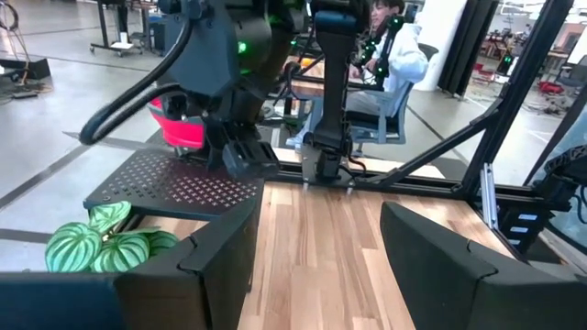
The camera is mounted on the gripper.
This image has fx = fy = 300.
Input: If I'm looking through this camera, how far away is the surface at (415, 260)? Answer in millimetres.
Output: 82 mm
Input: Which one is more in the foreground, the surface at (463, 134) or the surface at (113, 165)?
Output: the surface at (463, 134)
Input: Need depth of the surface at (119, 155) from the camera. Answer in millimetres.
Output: 2460 mm
